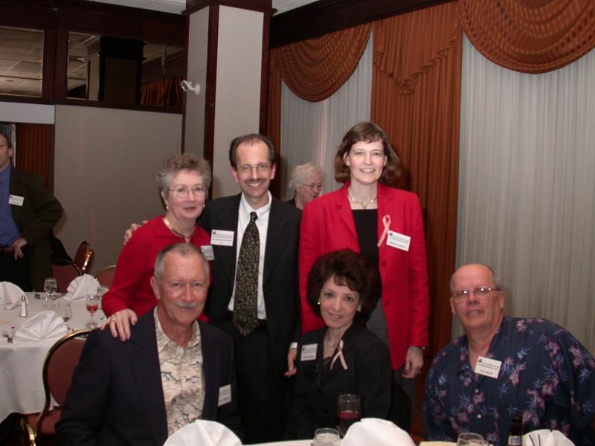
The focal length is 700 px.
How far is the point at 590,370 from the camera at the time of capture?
2.49 meters

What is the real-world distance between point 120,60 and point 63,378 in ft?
21.7

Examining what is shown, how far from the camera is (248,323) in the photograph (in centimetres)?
297

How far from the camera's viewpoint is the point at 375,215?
3057 millimetres

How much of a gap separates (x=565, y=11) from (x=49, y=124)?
615cm

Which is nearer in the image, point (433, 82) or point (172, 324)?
point (172, 324)

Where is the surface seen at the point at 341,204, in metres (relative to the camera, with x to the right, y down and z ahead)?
(0.19, -0.08, 3.07)

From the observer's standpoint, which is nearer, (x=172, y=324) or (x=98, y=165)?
(x=172, y=324)

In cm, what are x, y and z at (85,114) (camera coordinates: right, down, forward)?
(-266, -137, 883)

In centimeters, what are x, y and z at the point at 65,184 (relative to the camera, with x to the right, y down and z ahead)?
(-288, -48, 875)

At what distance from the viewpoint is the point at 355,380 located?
2.65m

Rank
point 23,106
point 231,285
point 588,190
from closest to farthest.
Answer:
1. point 231,285
2. point 588,190
3. point 23,106

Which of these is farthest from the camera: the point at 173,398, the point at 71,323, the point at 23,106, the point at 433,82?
the point at 23,106

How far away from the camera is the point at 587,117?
17.1 feet

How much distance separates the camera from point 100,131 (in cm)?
893

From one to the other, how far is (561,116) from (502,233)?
1087 millimetres

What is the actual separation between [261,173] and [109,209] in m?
6.45

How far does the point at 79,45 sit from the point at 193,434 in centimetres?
788

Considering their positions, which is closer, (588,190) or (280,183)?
(588,190)

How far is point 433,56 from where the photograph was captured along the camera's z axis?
21.0 feet

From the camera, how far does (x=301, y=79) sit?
27.3 feet

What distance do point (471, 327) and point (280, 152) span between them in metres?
6.41

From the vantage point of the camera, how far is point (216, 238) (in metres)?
3.03
